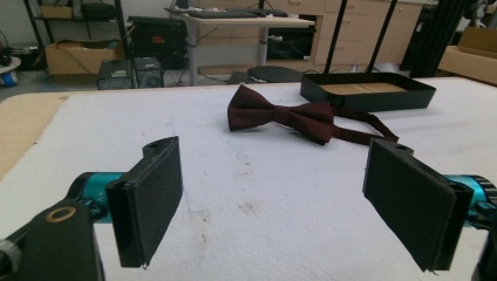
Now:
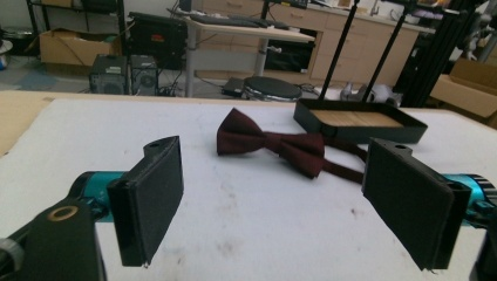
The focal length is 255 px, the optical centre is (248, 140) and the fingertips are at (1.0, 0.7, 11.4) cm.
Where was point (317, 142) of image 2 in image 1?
[325, 109]
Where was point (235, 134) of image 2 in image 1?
[244, 109]
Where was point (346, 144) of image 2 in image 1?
[354, 112]
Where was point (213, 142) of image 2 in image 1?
[225, 119]
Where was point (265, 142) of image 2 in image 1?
[274, 113]
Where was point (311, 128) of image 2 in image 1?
[318, 100]
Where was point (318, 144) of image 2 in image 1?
[326, 112]
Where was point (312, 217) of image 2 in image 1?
[326, 177]
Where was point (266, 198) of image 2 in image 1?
[280, 164]
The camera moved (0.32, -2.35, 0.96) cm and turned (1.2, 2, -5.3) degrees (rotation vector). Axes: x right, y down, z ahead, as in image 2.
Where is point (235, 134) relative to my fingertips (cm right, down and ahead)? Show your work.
Match in image 1: (244, 109)
Lens distortion: small
Corrected for the turn = (244, 109) rotated by (-1.2, -2, 5.3) degrees = (238, 114)
Disparity in y = 114 − 134 = -20 px
Pixels from centre = 114 − 140 = -26 px
Depth = (focal length × move down − pixels from centre × move ahead) / disparity = (255 × (-2.35) − (-26) × 0.96) / (-20) = (-599.25 − (-24.96)) / (-20) = -574.29 / (-20) = 28.7 cm
Right of the camera = (x − centre x) × depth / focal length = (235 − 248) × 28.7 / 255 = -1.5 cm
Down from the camera = (y − centre y) × depth / focal length = (134 − 140) × 28.7 / 255 = -0.7 cm
Offset = (right, down, depth) − fingertips = (-1.5, -0.7, 28.7) − (1.0, 0.7, 11.4) = (-2.5, -1.4, 17.3) cm
Between the fingers? no
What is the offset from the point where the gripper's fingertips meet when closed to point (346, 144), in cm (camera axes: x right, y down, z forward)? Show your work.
Match in image 1: (354, 112)
Lens distortion: small
Corrected for the turn = (354, 112) rotated by (-1.2, -2, 5.3) degrees = (345, 127)
Disparity in y = 127 − 144 = -17 px
Pixels from centre = 127 − 140 = -13 px
Depth = (focal length × move down − pixels from centre × move ahead) / disparity = (255 × (-2.35) − (-13) × 0.96) / (-17) = (-599.25 − (-12.48)) / (-17) = -586.77 / (-17) = 34.5 cm
Right of the camera = (x − centre x) × depth / focal length = (346 − 248) × 34.5 / 255 = 13.3 cm
Down from the camera = (y − centre y) × depth / focal length = (144 − 140) × 34.5 / 255 = 0.5 cm
Offset = (right, down, depth) − fingertips = (13.3, 0.5, 34.5) − (1.0, 0.7, 11.4) = (12.3, -0.2, 23.1) cm
Between the fingers? no
